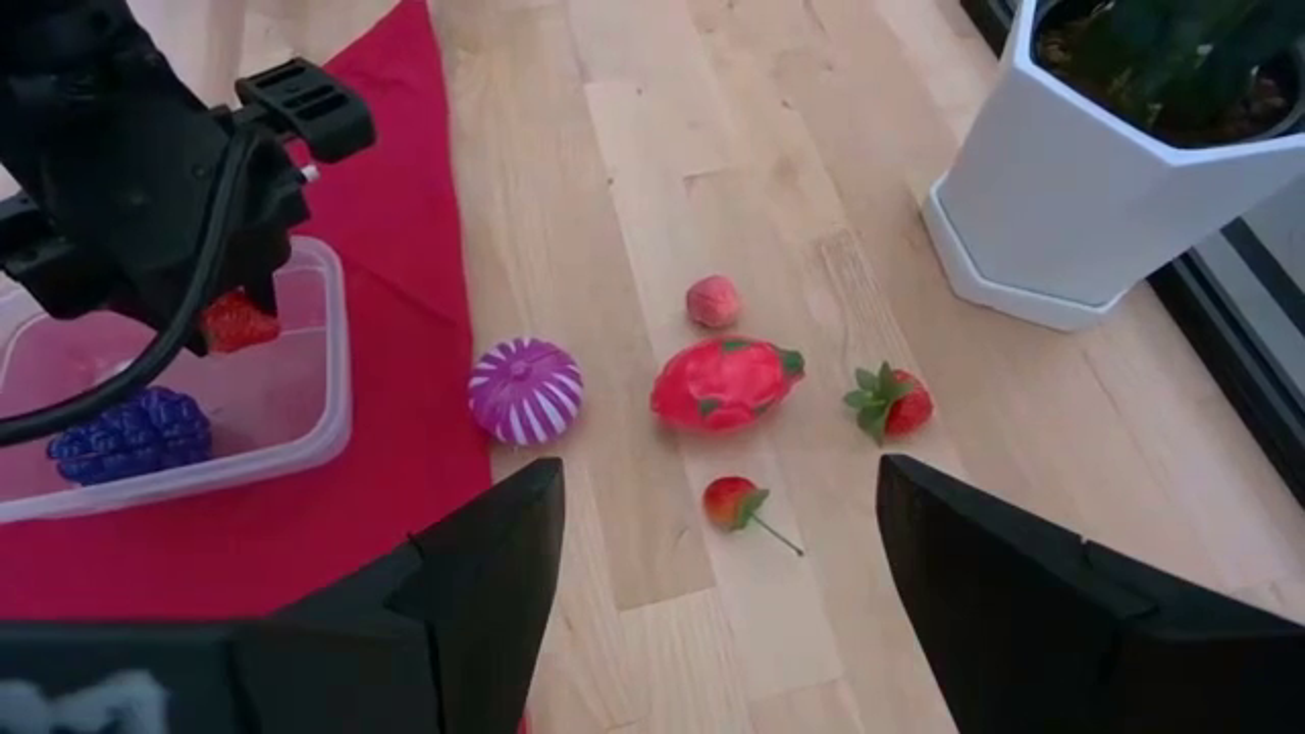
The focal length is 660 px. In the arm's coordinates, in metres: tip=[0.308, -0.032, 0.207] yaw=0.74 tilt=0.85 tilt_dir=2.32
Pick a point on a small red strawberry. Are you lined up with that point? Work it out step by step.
Small red strawberry: at (890, 400)
Where the gripper would land if lowered straight down: (685, 638)
Offset right in the picture ≈ 0.103 m
Offset up in the picture ≈ 0.107 m
Picture right, in the arm's axes = (cos(yaw), sin(yaw)) = (cos(0.74), sin(0.74)) = (0.738, 0.674)
Picture up, in the arm's axes = (-sin(yaw), cos(yaw)) = (-0.674, 0.738)
Move = offset right × picture right + offset up × picture up = 0.103 × (0.738, 0.674) + 0.107 × (-0.674, 0.738) = (0.004, 0.148) m
New position = tip + move = (0.308, -0.032) + (0.004, 0.148) = (0.312, 0.116) m
Length of the move = √(0.004² + 0.148²) = 0.148 m
Lined up (within 0.02 m)? 0.148 ≥ 0.02, so no
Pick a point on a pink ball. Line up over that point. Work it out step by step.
Pink ball: at (714, 302)
Where the gripper would land if lowered straight down: (685, 638)
Offset right in the picture ≈ 0.019 m
Offset up in the picture ≈ 0.167 m
Picture right, in the arm's axes = (cos(yaw), sin(yaw)) = (cos(0.74), sin(0.74)) = (0.738, 0.674)
Picture up, in the arm's axes = (-sin(yaw), cos(yaw)) = (-0.674, 0.738)
Move = offset right × picture right + offset up × picture up = 0.019 × (0.738, 0.674) + 0.167 × (-0.674, 0.738) = (-0.099, 0.136) m
New position = tip + move = (0.308, -0.032) + (-0.099, 0.136) = (0.209, 0.104) m
Length of the move = √((-0.099)² + 0.136²) = 0.168 m
Lined up already (within 0.02 m)? 0.168 ≥ 0.02, so no
